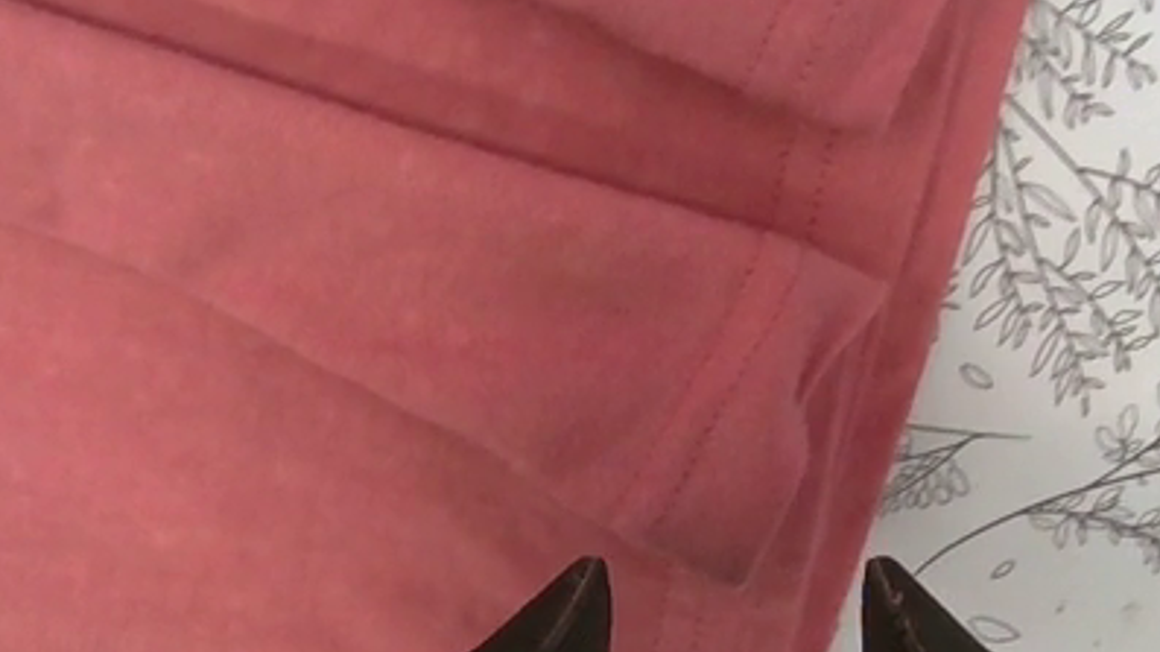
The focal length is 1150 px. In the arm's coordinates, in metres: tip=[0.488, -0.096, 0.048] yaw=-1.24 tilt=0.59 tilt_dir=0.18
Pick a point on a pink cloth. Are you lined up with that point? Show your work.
Pink cloth: pixel (395, 159)
Where the gripper would land: (724, 544)
Error right in the image ≈ -0.042 m
Error up in the image ≈ 0.053 m
Image right, in the arm's axes = (cos(yaw), sin(yaw)) = (cos(-1.24), sin(-1.24)) = (0.325, -0.946)
Image up, in the arm's axes = (-sin(yaw), cos(yaw)) = (0.946, 0.325)
Move = error right · image right + error up · image up = -0.042 · (0.325, -0.946) + 0.053 · (0.946, 0.325) = (0.036, 0.057) m
Goal = tip + move = (0.488, -0.096) + (0.036, 0.057) = (0.524, -0.039) m
Distance to move = √(0.036² + 0.057²) = 0.067 m
Lined up (within 0.02 m)? 0.067 ≥ 0.02, so no
